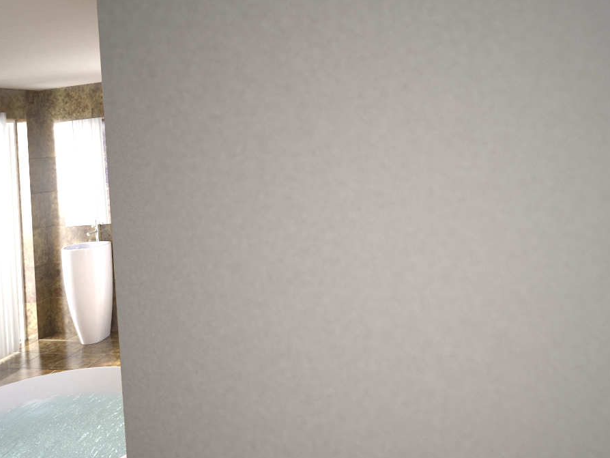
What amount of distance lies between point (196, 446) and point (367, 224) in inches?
28.7

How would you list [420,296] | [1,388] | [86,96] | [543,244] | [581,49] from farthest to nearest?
1. [86,96]
2. [1,388]
3. [420,296]
4. [543,244]
5. [581,49]

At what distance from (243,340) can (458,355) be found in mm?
518

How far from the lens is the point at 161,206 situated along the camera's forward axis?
1.59 m

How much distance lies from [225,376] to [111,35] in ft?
3.11

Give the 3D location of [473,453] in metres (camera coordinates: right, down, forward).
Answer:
(0.37, 0.48, 1.49)

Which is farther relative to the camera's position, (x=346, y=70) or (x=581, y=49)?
(x=346, y=70)

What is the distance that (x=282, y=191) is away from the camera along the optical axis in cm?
150

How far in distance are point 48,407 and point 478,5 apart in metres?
4.14

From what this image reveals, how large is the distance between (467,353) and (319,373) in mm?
354

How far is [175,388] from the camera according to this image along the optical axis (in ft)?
5.46

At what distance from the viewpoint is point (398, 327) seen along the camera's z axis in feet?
4.86

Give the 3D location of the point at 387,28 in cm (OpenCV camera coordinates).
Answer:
(20, -47, 136)

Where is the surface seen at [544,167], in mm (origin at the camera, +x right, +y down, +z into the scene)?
(533, -136, 1329)

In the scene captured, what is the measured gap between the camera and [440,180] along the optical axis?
4.57ft

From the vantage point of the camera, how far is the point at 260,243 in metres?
1.54

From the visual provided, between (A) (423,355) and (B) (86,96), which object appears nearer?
(A) (423,355)

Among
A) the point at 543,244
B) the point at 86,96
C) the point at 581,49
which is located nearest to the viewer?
the point at 581,49

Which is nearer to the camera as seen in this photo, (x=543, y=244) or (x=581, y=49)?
(x=581, y=49)

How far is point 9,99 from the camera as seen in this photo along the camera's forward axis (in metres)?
5.65

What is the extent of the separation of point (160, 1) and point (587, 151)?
1116 millimetres

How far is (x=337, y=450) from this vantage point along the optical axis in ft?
5.16

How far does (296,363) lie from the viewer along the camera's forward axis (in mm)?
1564
